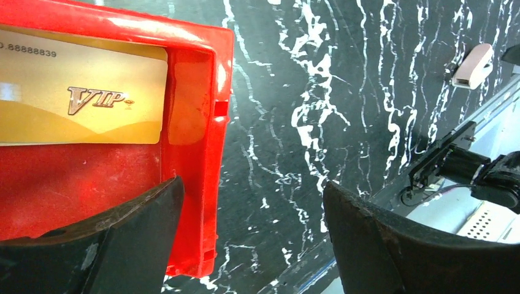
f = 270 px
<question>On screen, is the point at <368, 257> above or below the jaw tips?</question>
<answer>below</answer>
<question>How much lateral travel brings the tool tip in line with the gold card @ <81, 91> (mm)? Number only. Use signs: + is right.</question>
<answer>-79</answer>
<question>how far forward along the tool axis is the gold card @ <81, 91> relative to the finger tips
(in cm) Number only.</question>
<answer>1.8</answer>
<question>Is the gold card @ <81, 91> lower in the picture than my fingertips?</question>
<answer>no</answer>
